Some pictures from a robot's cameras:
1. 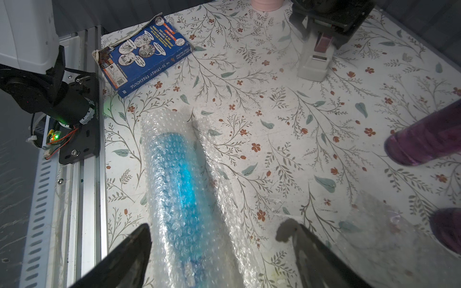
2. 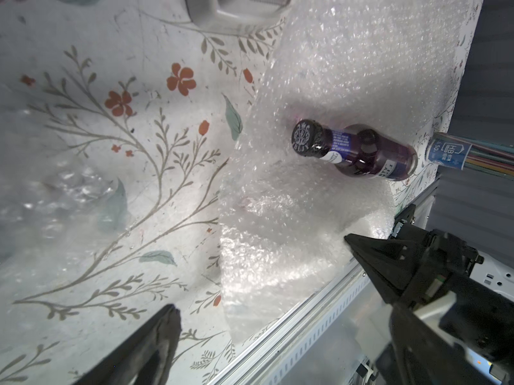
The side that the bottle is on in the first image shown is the right.
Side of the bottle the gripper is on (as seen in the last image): left
